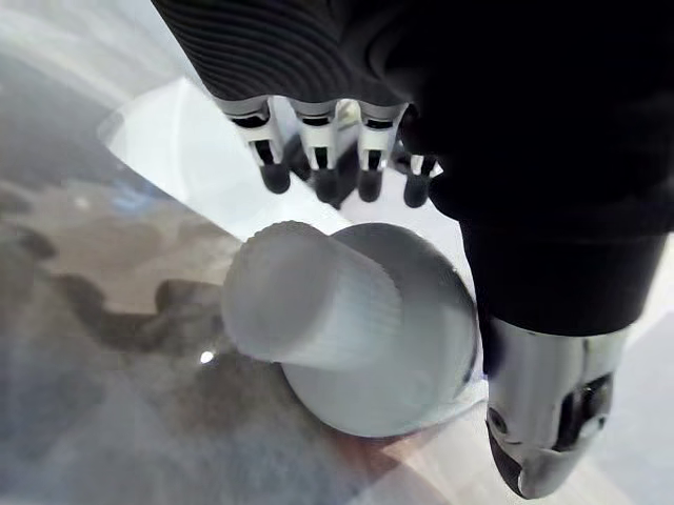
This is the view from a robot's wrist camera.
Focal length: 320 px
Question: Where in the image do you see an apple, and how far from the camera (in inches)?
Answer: I can't answer that: there isn't an apple in the photo.

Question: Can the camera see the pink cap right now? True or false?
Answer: False.

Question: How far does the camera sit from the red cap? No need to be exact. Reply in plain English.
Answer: I can't spot any red cap.

